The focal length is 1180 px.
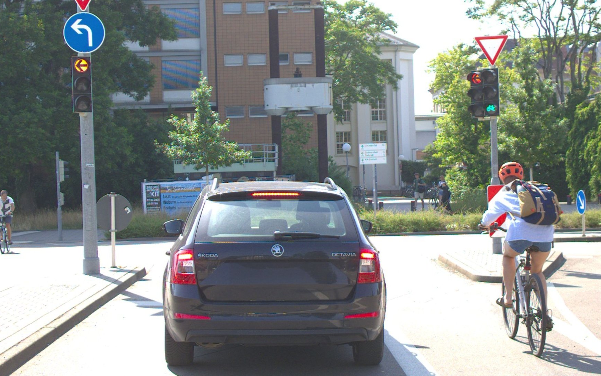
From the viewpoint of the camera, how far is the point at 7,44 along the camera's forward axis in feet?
175

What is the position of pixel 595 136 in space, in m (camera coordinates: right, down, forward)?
(16.20, -2.82, 65.17)

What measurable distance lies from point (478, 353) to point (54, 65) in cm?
5604

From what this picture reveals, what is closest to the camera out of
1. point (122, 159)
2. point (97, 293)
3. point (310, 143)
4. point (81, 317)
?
point (81, 317)

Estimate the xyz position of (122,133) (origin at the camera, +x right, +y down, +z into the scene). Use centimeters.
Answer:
(-867, -264, 5744)

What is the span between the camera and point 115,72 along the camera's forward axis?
5714 cm

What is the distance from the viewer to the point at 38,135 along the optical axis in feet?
176

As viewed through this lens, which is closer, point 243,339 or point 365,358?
point 243,339

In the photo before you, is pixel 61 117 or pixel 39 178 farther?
pixel 39 178

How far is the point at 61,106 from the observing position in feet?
183

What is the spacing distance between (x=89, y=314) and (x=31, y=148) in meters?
49.0

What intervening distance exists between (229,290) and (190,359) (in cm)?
91

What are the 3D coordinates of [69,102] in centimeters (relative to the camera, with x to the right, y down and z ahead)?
(-1114, -408, 5680)

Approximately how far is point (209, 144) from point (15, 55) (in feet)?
46.6

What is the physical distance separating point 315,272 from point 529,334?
2.94 m

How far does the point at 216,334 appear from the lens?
27.7 ft

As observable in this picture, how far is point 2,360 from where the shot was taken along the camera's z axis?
899 cm

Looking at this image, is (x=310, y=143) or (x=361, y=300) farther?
(x=310, y=143)

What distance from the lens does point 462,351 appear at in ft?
34.3

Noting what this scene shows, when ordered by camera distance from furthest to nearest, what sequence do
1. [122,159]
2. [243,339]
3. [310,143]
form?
[310,143]
[122,159]
[243,339]

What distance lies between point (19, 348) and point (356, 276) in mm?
3095

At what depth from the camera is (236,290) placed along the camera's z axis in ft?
27.9

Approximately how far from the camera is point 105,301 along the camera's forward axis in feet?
44.2
